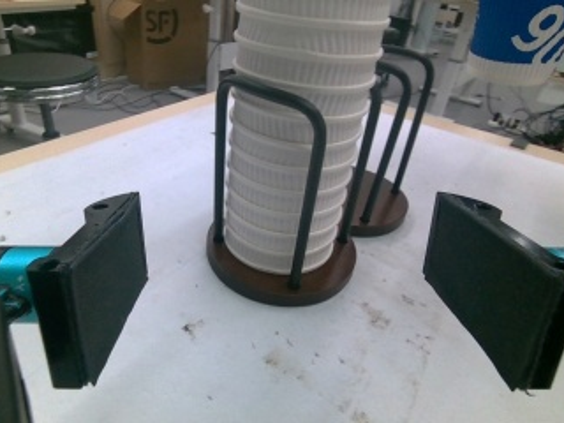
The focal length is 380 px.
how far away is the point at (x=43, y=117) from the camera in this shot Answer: 1081 millimeters
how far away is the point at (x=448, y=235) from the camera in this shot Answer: 101 millimeters
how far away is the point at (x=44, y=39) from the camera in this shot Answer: 2265 millimeters
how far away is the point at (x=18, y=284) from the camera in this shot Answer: 71 millimeters
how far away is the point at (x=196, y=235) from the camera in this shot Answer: 290 millimeters
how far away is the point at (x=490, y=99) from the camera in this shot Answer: 3112 millimeters
